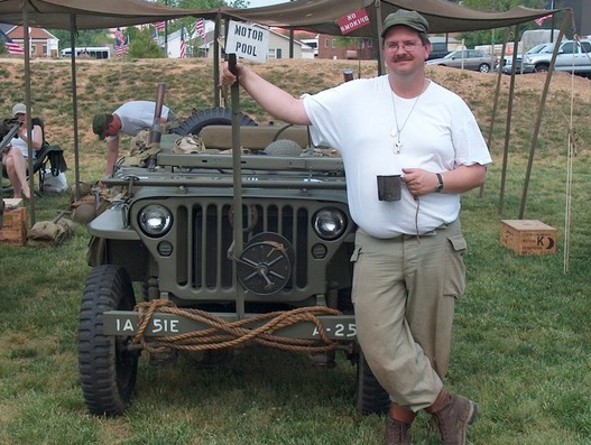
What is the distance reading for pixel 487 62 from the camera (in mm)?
36389

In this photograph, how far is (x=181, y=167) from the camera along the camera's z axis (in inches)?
203

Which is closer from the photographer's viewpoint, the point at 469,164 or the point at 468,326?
the point at 469,164

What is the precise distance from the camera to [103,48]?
75.2m

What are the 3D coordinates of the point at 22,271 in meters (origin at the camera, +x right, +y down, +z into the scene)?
(-2.35, 0.42, 8.31)

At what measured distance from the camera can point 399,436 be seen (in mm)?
4292

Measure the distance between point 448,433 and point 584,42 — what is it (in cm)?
2960

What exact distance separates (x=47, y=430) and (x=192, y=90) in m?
17.9

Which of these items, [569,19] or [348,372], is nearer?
[348,372]

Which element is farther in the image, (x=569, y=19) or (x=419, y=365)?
(x=569, y=19)

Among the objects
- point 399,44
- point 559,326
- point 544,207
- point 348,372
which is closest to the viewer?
point 399,44

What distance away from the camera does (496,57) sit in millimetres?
37634

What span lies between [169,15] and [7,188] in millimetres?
3797

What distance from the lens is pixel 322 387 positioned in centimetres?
529

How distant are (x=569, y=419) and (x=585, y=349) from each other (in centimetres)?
139

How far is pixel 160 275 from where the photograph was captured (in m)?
4.68

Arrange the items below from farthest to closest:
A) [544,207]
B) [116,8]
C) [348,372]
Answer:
[544,207] > [116,8] > [348,372]

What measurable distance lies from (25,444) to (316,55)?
194ft

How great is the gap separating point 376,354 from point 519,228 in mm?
5393

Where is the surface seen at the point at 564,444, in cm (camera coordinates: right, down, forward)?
(125, 103, 448)

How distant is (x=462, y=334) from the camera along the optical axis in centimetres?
647

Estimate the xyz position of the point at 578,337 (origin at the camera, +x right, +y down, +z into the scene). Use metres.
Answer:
(1.86, 0.76, 6.37)

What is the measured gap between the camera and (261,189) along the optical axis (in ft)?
15.4
